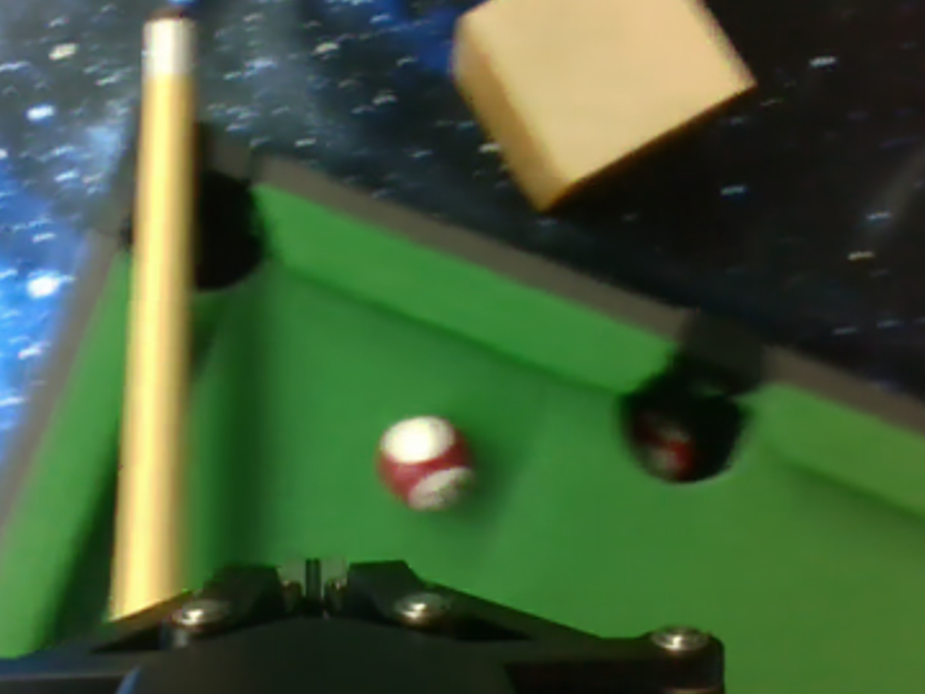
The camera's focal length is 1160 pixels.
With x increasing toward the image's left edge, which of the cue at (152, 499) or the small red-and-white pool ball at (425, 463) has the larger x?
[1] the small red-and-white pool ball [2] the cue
2
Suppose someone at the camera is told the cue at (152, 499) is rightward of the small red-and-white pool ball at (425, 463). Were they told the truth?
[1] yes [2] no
2
